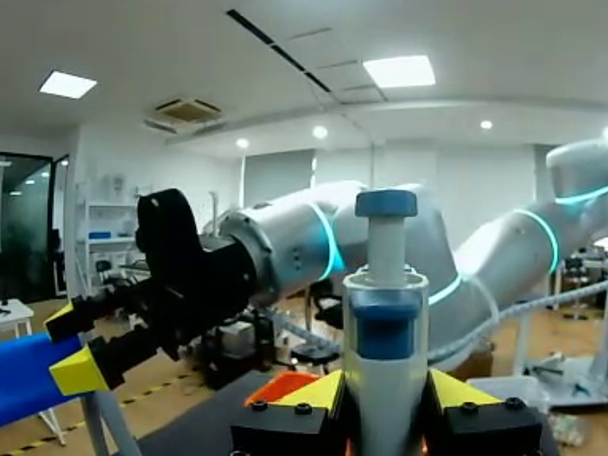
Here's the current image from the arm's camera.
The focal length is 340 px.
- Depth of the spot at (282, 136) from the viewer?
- ~5.178 meters.
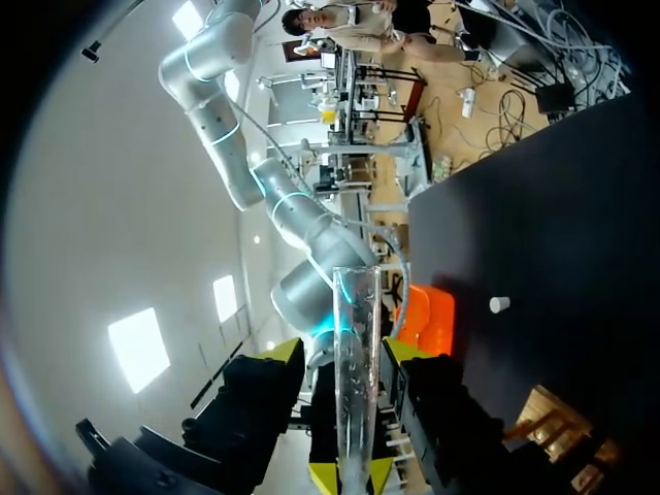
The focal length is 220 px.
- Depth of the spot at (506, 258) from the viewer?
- ~0.245 meters.
